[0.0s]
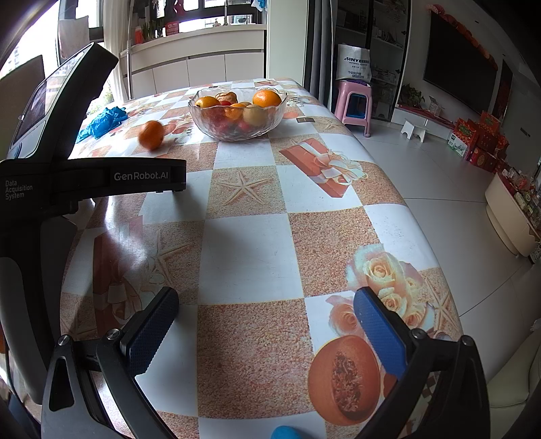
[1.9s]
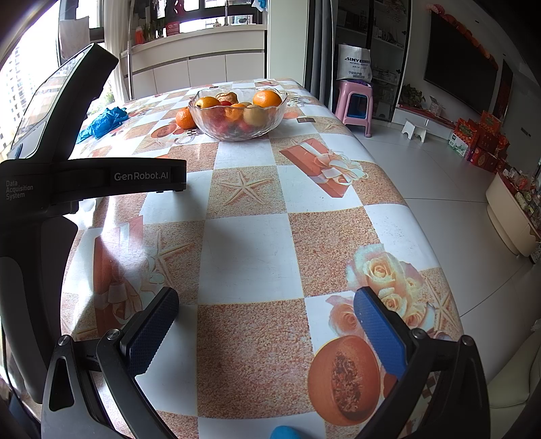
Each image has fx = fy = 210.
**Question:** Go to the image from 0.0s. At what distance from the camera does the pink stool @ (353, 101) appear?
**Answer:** Somewhere near 131.4 centimeters.

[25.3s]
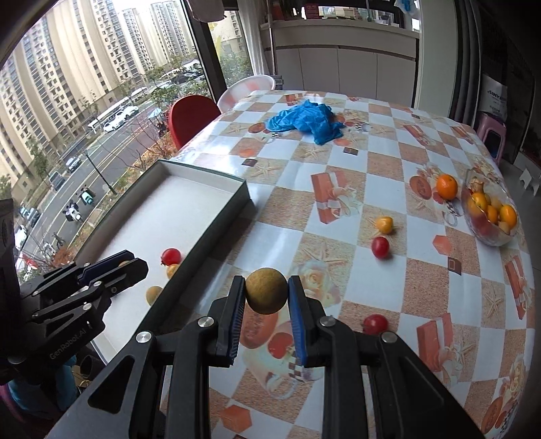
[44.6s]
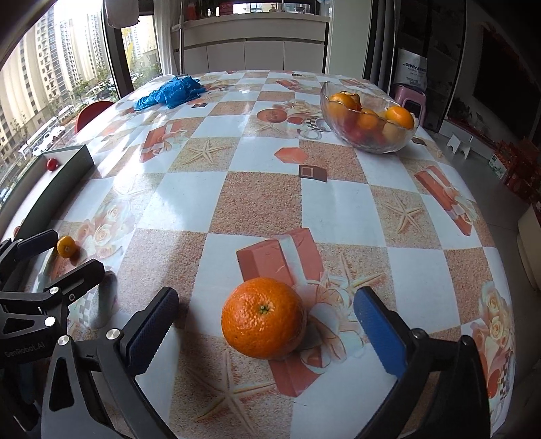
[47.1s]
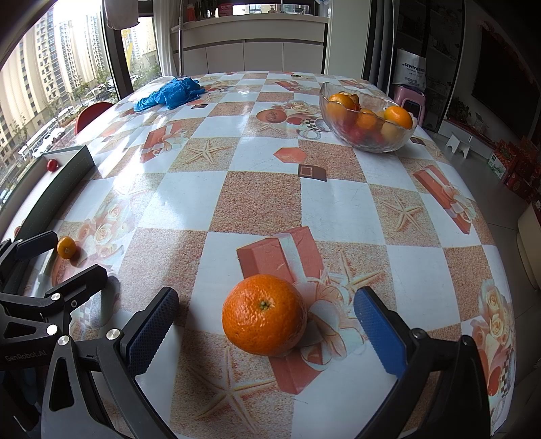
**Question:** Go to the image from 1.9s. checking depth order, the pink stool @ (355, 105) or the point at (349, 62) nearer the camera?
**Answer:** The point at (349, 62), it seems.

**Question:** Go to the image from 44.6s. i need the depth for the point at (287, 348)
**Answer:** The point at (287, 348) sits about 7.9 centimeters away.

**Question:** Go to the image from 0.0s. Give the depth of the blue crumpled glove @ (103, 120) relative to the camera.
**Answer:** It's 30.0 centimeters away.

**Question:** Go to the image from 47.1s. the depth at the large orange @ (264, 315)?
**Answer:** It's roughly 7.8 centimeters from the lens.

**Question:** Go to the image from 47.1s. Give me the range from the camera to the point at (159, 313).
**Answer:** 8.3 centimeters from the camera.

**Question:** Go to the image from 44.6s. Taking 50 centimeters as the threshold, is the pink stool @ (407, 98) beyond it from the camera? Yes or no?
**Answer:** yes

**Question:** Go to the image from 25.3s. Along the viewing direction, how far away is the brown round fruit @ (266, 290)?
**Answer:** I'd say 10.6 centimeters.

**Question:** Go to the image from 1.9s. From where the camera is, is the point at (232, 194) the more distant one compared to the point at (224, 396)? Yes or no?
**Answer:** yes

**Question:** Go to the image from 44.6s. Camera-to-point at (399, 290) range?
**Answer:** The depth is 11.2 centimeters.

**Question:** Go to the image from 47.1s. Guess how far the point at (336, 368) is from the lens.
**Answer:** Approximately 8.7 centimeters.

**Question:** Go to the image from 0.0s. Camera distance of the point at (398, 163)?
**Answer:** I'd say 128.9 centimeters.

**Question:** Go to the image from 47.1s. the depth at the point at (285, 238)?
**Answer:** It's about 13.7 centimeters away.

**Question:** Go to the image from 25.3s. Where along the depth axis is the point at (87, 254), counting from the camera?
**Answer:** Approximately 25.8 centimeters.

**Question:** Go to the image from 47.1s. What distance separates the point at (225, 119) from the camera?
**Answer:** It's roughly 24.9 centimeters from the lens.

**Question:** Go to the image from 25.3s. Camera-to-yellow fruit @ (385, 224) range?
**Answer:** I'd say 21.1 centimeters.

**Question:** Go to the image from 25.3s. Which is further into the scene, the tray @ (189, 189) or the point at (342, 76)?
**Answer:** The point at (342, 76) is deeper.

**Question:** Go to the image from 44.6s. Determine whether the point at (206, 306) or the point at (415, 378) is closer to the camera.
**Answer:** Looks like the point at (415, 378).

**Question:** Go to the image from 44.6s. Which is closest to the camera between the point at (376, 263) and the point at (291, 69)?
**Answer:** That's the point at (376, 263).

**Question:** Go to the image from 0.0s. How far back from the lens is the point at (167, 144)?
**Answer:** About 23.6 centimeters.

